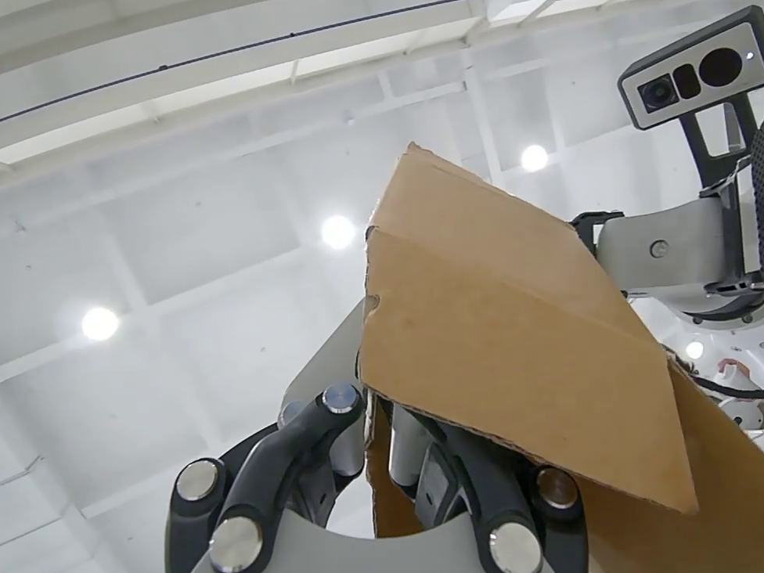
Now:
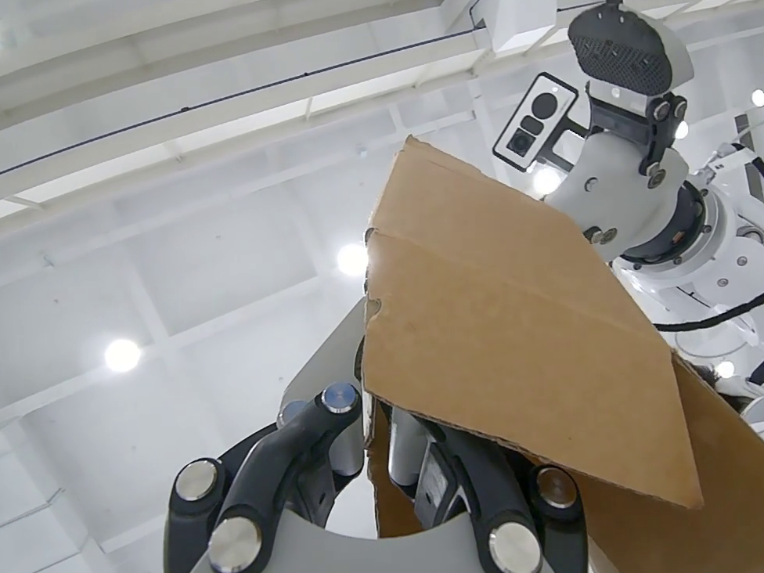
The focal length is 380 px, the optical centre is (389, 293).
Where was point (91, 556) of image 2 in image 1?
[73, 522]
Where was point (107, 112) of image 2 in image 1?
[79, 68]
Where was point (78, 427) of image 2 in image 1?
[56, 395]
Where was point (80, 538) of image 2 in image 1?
[60, 504]
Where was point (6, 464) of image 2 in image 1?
out of view
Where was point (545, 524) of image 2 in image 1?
on the gripper
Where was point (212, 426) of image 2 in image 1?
[194, 396]
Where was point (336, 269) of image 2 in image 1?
[321, 241]
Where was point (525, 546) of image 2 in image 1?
on the gripper
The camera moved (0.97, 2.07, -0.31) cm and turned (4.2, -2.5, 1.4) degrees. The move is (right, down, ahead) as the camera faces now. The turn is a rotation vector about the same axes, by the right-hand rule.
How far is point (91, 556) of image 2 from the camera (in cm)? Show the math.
Match in image 1: (73, 522)
Lens distortion: small
With the camera's turn undone = (73, 522) rotated by (-4.2, 2.5, -1.4) degrees = (92, 561)
Disparity in y = 561 - 556 = 5 px, too small to triangulate
Estimated depth ≈ 346.7 cm
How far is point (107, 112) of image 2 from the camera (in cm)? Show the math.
Match in image 1: (79, 68)
Lens distortion: too large to triangulate
Estimated depth ≈ 309.4 cm
